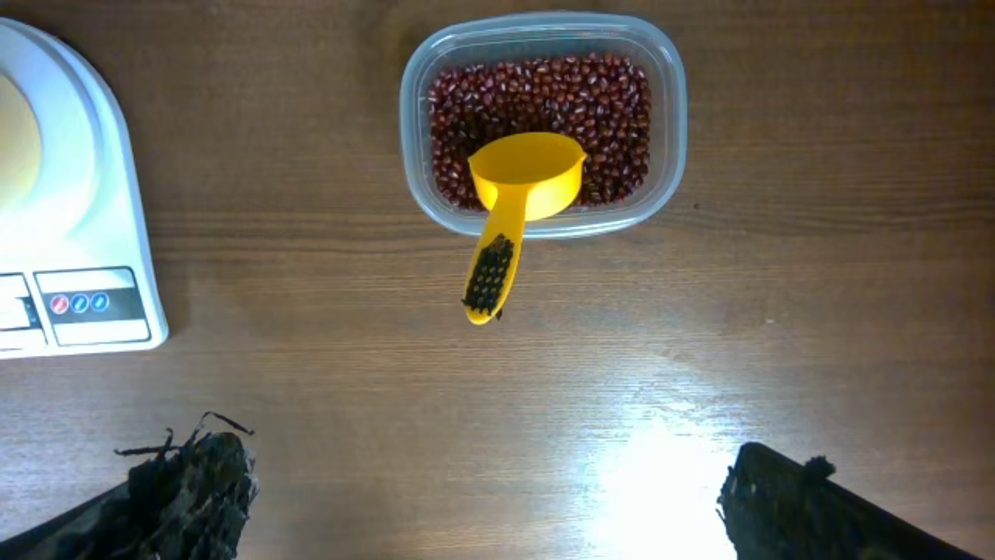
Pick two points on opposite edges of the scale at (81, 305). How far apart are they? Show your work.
Physical span: about 19.9 cm
Opposite edges: (83, 59), (83, 352)
Span in the image = 352 - 59 = 293 px
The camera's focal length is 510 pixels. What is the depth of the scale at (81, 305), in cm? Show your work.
Depth = focal length * physical span / span in the image = 510 * 19.9 / 293 = 34.6 cm
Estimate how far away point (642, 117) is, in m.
0.309
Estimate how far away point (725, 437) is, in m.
0.393
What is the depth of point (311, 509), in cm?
39.8
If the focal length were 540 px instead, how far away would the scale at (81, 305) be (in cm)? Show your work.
Depth = focal length * physical span / span in the image = 540 * 19.9 / 293 = 36.7 cm
